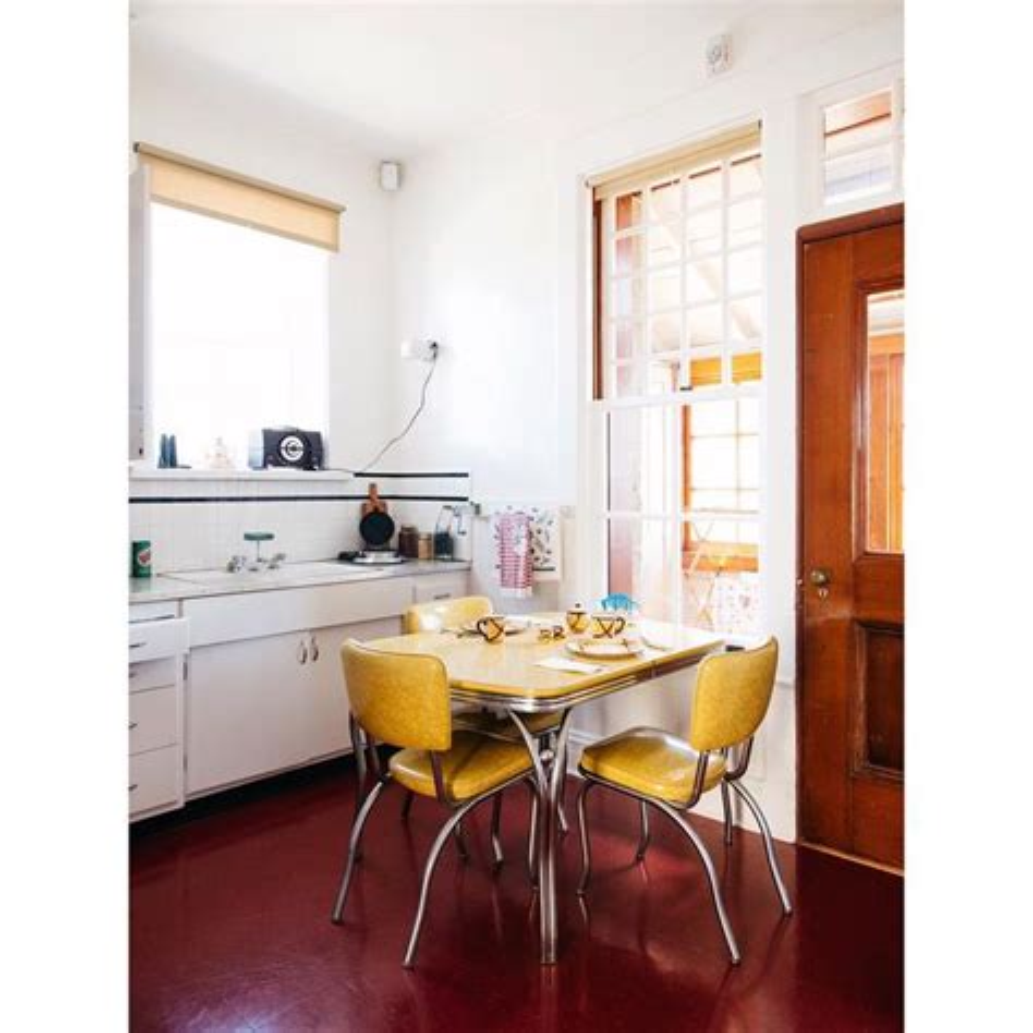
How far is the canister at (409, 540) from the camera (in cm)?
429.3
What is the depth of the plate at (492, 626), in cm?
288.3
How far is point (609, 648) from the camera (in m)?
2.46
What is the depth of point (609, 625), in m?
2.66
